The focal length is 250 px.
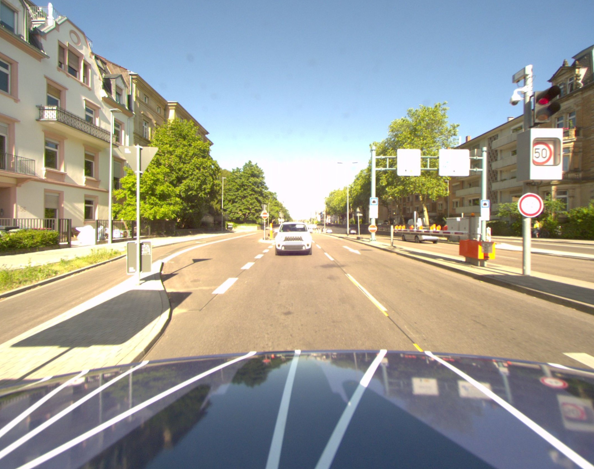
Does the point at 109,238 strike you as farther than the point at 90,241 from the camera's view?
Yes

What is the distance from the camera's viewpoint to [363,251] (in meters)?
15.2

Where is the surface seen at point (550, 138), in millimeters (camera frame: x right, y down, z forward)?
(25384, -9629, 24919)

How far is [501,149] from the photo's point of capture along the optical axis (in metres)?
33.0

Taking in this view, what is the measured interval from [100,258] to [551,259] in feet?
68.7

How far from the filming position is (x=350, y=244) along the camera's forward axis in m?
20.0

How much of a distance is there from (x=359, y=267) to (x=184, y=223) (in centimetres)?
2644

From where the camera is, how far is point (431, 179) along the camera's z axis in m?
43.3

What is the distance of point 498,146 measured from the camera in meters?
32.2

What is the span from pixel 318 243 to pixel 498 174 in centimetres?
2992

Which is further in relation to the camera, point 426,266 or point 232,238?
point 232,238

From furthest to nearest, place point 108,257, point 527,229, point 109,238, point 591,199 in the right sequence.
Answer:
1. point 527,229
2. point 591,199
3. point 109,238
4. point 108,257

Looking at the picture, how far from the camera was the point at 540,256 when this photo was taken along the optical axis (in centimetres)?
1389

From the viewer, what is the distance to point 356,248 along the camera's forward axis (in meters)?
16.6

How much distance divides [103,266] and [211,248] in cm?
732

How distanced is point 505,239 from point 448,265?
23511 mm

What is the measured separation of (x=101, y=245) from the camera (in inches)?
631

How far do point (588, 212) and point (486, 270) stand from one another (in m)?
22.1

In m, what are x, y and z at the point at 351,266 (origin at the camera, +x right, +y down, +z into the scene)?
(2.10, 1.20, 9.81)

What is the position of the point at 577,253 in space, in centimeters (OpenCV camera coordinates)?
(1641, 110, 1483)

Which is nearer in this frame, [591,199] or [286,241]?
[286,241]

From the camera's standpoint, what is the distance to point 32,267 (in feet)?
26.7

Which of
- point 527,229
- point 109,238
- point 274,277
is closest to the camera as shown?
point 274,277
